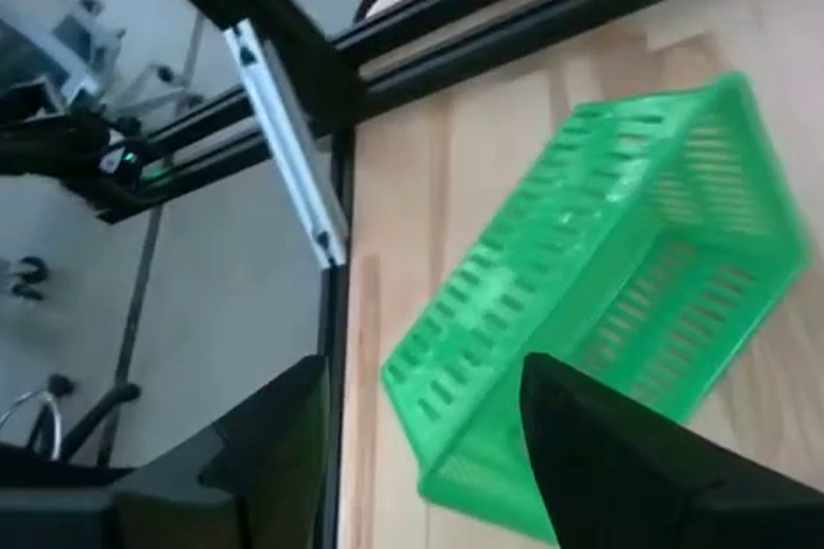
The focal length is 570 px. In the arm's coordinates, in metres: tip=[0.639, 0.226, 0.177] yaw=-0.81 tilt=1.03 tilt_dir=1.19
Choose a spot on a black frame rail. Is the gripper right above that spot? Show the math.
Black frame rail: pixel (332, 69)
Going straight down, the gripper lands at: (626, 499)
Offset right in the picture: about -0.108 m
Offset up in the picture: about 0.261 m
Picture right, in the arm's axes = (cos(yaw), sin(yaw)) = (cos(-0.81), sin(-0.81)) = (0.689, -0.724)
Picture up, in the arm's axes = (-sin(yaw), cos(yaw)) = (0.724, 0.689)
Move = offset right * picture right + offset up * picture up = -0.108 * (0.689, -0.724) + 0.261 * (0.724, 0.689) = (0.115, 0.258) m
Goal = tip + move = (0.639, 0.226) + (0.115, 0.258) = (0.754, 0.484) m
Length of the move = sqrt(0.115^2 + 0.258^2) = 0.282 m
Lined up (within 0.02 m)? 0.282 >= 0.02, so no
